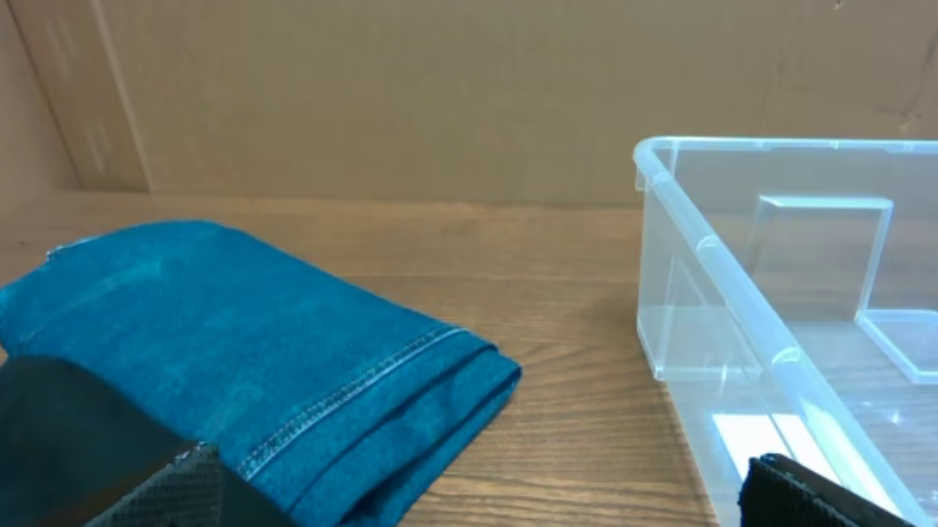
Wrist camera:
On the horizontal axis of the image, the black cloth seen at (45, 438) is positioned relative to the gripper on the left.
The correct sideways move for the gripper to line up with the blue cloth seen at (341, 392) is to the left.
